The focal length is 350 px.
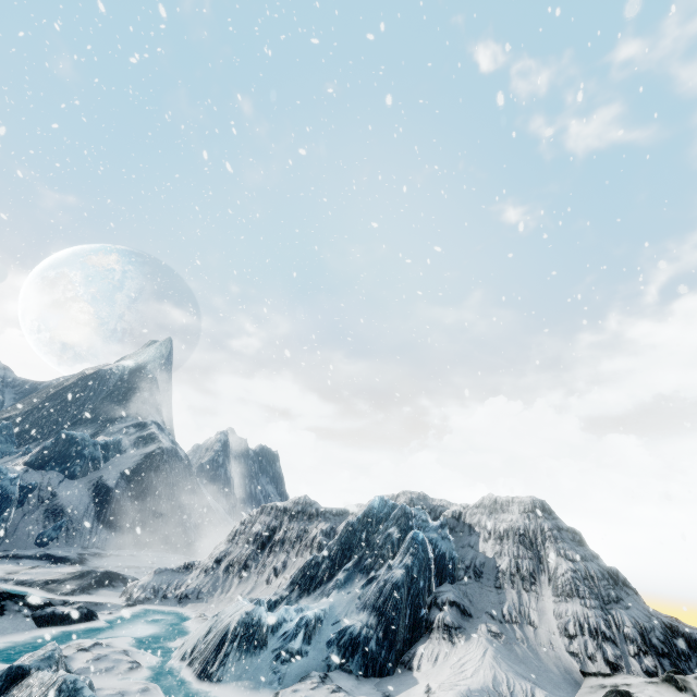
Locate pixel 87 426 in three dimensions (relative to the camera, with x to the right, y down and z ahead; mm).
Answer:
(-35644, 10641, 47625)

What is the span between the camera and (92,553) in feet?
83.5

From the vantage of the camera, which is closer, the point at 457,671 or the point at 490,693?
the point at 490,693

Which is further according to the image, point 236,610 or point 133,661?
point 236,610

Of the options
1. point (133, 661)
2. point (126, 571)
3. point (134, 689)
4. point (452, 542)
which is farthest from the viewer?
point (126, 571)

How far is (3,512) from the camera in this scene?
2666 cm

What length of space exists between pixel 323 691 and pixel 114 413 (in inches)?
2136

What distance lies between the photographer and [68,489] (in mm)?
32312

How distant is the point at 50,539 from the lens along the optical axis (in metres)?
27.2

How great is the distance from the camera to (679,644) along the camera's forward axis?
9938 millimetres

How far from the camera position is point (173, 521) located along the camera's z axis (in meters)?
35.4

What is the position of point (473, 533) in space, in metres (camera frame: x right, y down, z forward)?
(5.58, 8.26, 15.60)

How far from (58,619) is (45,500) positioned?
25521mm

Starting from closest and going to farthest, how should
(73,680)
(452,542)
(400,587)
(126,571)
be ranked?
1. (73,680)
2. (400,587)
3. (452,542)
4. (126,571)

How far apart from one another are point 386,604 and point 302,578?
3.97 m

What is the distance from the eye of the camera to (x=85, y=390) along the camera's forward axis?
52.3m

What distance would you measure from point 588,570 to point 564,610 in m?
1.93

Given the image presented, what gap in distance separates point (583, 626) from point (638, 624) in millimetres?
1654

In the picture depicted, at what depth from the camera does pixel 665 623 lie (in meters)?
10.8

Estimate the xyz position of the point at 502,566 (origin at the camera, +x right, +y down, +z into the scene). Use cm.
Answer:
(567, 803, 1282)

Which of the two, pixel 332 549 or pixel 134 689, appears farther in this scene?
pixel 332 549

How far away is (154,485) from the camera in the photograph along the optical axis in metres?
36.7

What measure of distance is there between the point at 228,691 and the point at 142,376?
59522 millimetres
